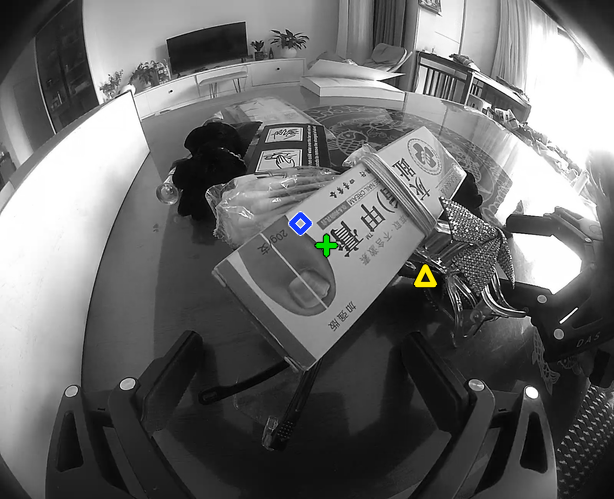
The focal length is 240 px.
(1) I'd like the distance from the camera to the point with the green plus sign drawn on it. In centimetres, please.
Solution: The point with the green plus sign drawn on it sits about 7.4 cm away.
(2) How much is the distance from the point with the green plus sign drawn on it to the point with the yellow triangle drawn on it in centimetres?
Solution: 6.0 cm
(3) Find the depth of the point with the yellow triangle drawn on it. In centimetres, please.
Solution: Maybe 10.3 cm.
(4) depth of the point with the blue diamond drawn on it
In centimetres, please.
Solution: Around 7.4 cm.
